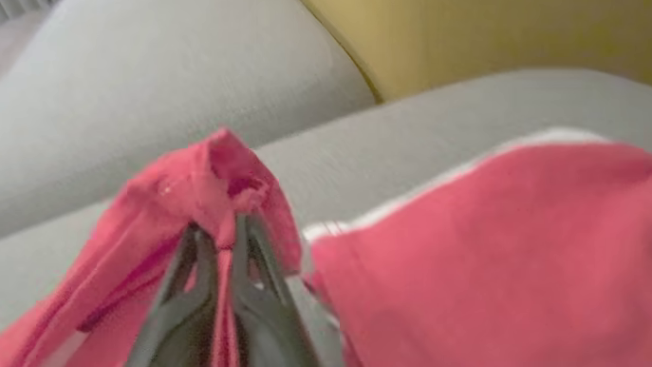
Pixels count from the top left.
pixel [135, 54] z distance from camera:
59 cm
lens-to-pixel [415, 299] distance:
17 cm
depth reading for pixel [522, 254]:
19 cm
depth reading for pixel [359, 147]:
33 cm
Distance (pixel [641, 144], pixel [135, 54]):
54 cm
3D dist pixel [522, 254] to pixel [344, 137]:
18 cm
